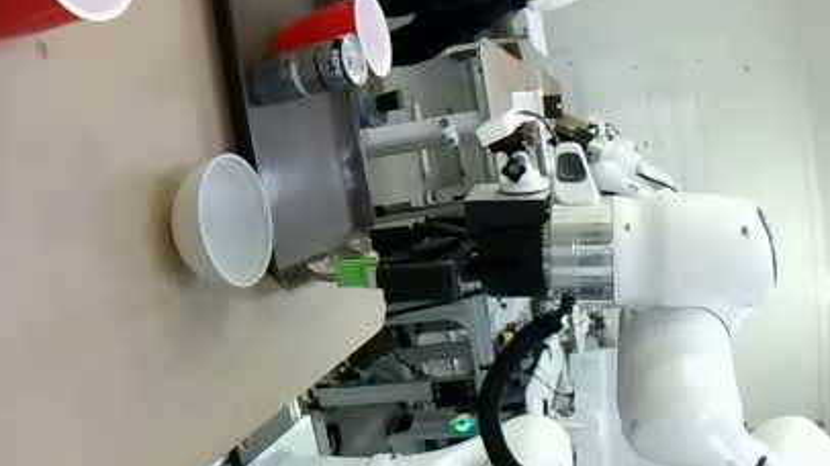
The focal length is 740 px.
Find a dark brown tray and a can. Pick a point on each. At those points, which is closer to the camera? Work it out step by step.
Dark brown tray: pixel (303, 144), depth ≈ 82.3 cm
Can: pixel (334, 64), depth ≈ 71.6 cm
Depths: 71.6 < 82.3
Closer: can
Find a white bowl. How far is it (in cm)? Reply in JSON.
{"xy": [221, 205], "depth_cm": 64.4}
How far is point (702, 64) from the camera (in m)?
4.112
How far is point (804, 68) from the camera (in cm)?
396.9
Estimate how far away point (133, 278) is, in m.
0.608
